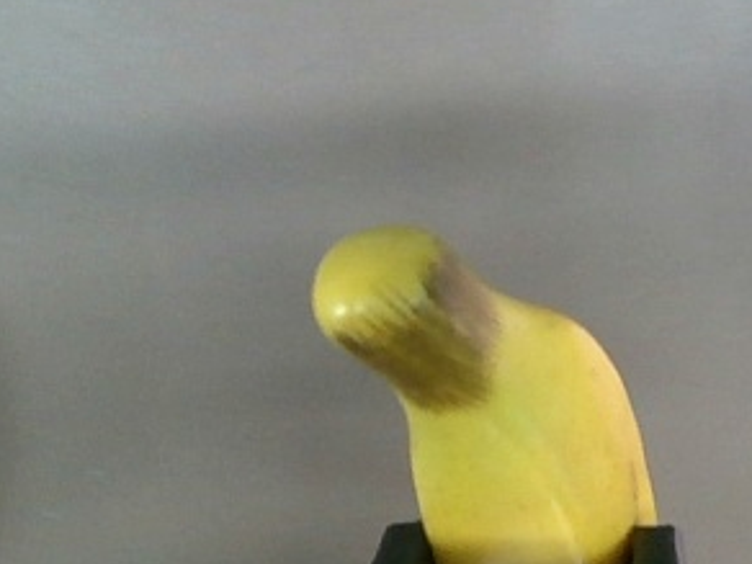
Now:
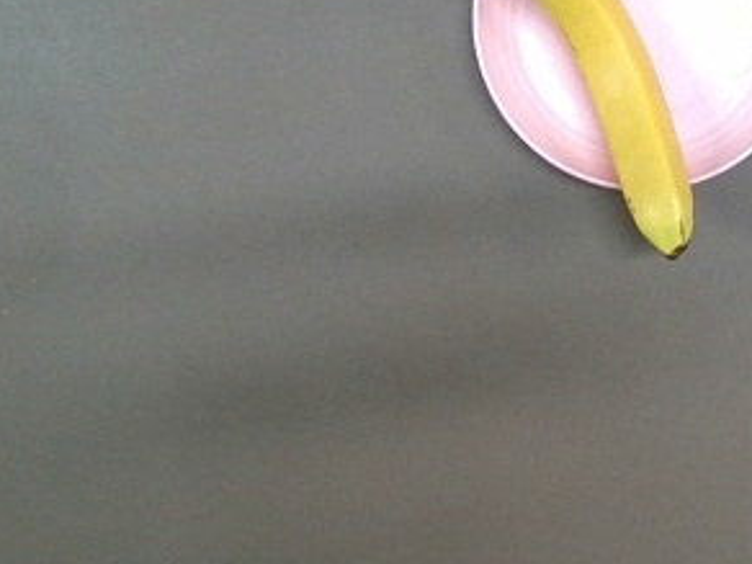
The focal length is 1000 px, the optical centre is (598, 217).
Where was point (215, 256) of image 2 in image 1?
[367, 459]
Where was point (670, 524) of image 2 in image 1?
out of view
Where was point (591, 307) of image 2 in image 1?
out of view
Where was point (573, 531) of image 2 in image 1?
out of view
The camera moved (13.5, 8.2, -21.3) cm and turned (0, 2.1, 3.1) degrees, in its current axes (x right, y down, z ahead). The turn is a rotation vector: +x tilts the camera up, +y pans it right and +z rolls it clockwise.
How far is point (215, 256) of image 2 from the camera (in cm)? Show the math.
Match in image 1: (367, 459)
Lens distortion: small
Without the rotation = (367, 459) rotated by (0, -2.1, -3.1) degrees = (342, 474)
Shift in y = 474 − 256 = 218 px
Pixels from centre = 474 − 217 = 257 px
Depth = (focal length × move down − pixels from centre × move ahead) ÷ shift = (1000 × 8.2 − 257 × (-21.3)) ÷ 218 = (8200 − (-5474.1)) ÷ 218 = 13674.1 ÷ 218 = 62.7 cm
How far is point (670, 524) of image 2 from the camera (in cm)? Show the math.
Match in image 1: out of view, so can't triangulate
Depth ≈ 65.2 cm
